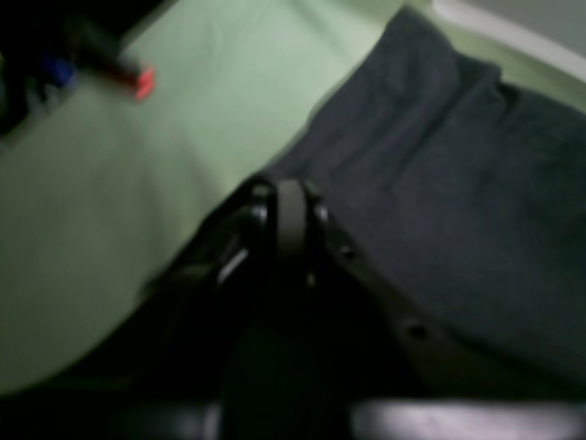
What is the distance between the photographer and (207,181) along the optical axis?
29.8 centimetres

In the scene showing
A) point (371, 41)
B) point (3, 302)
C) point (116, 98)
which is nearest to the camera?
point (3, 302)

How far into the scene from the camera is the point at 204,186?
29.5cm

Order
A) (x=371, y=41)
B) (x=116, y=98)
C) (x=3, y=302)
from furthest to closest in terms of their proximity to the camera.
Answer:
(x=371, y=41)
(x=116, y=98)
(x=3, y=302)

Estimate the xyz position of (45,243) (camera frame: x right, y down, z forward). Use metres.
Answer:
(-0.194, 0.018, 0.250)

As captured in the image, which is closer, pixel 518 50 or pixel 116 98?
pixel 116 98

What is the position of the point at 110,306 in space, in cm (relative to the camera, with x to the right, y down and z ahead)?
(-13.5, 6.4, 23.8)

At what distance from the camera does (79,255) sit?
9.86 inches

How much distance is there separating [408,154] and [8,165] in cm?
36.8

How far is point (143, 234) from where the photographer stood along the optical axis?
0.266 meters

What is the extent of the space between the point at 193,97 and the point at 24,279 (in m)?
0.221

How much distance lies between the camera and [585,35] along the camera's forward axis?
47.0 cm

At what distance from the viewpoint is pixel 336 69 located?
393 mm

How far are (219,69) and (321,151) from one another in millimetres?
151

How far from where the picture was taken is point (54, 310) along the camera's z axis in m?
0.230

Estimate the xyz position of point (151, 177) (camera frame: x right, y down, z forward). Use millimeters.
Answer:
(-127, -38, 290)

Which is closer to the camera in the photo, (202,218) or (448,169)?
(202,218)

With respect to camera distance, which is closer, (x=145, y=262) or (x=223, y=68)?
(x=145, y=262)

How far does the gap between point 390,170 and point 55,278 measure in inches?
11.95

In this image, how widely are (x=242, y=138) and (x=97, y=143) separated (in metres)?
0.132

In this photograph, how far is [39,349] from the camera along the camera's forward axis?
0.218 meters

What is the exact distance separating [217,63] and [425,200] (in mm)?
264

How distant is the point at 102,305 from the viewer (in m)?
0.237
